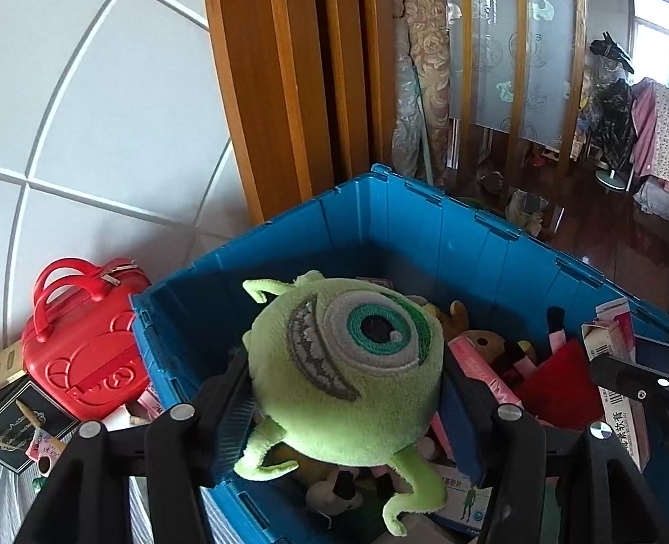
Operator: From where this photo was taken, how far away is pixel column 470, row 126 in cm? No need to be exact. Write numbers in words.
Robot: One hundred twenty centimetres.
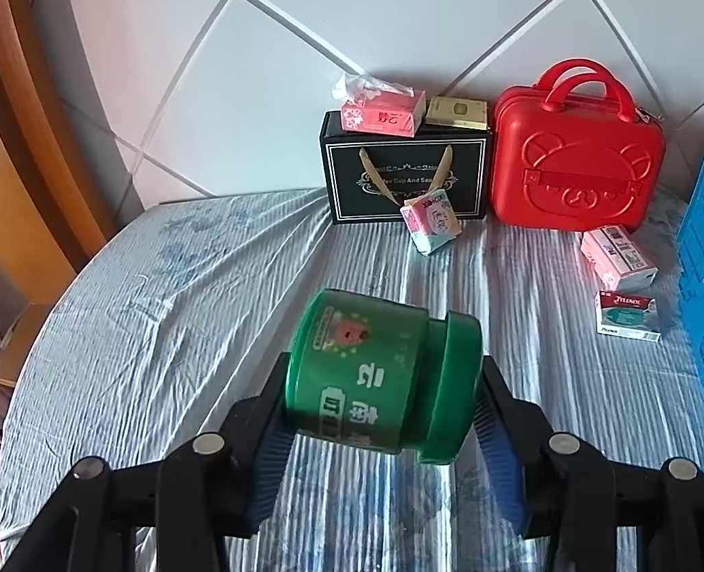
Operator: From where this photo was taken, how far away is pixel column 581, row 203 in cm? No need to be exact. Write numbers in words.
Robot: Sixty-one centimetres.
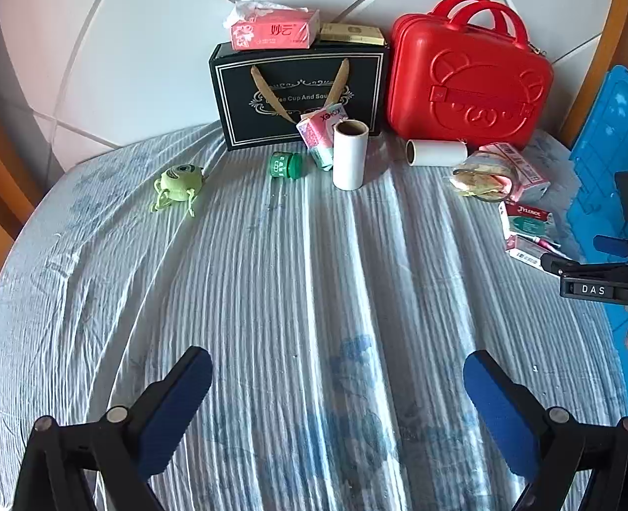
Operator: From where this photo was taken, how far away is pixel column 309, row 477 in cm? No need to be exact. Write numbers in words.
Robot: Twenty-four centimetres.
